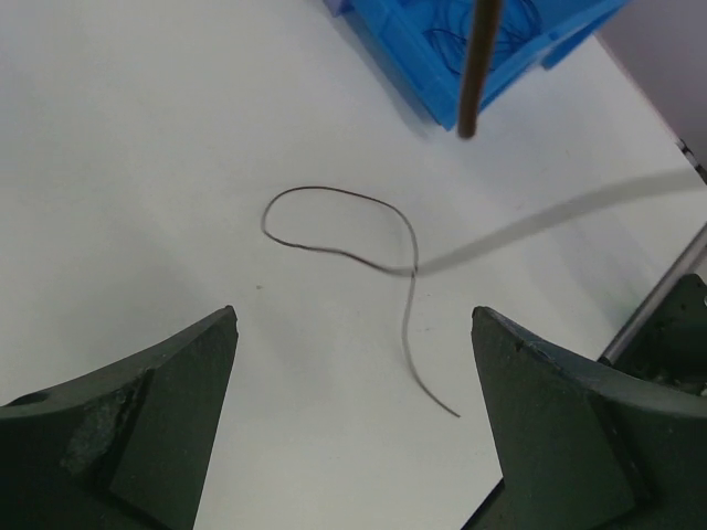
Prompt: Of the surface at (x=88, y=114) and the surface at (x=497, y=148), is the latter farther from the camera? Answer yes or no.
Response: yes

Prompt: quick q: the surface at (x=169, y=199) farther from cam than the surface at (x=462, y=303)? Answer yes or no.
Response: no

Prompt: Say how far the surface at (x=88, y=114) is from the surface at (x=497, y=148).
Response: 36.6 centimetres

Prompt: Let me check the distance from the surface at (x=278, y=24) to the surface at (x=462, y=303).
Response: 30.4 centimetres

